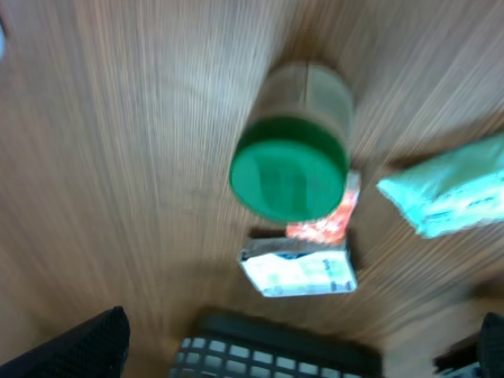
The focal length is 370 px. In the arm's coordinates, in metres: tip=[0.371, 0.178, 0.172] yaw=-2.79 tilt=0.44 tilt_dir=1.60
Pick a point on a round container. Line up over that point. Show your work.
Round container: pixel (290, 162)
Where the gripper would land: (350, 24)
Offset right in the picture ≈ -0.022 m
Offset up in the picture ≈ -0.037 m
Picture right, in the arm's axes = (cos(yaw), sin(yaw)) = (cos(-2.79), sin(-2.79)) = (-0.939, -0.344)
Picture up, in the arm's axes = (-sin(yaw), cos(yaw)) = (0.344, -0.939)
Move = offset right × picture right + offset up × picture up = -0.022 × (-0.939, -0.344) + (-0.037) × (0.344, -0.939) = (0.008, 0.042) m
Goal = tip + move = (0.371, 0.178) + (0.008, 0.042) = (0.379, 0.220) m
Distance to move = √(0.008² + 0.042²) = 0.043 m
Already lined up (within 0.02 m)? 0.043 ≥ 0.02, so no
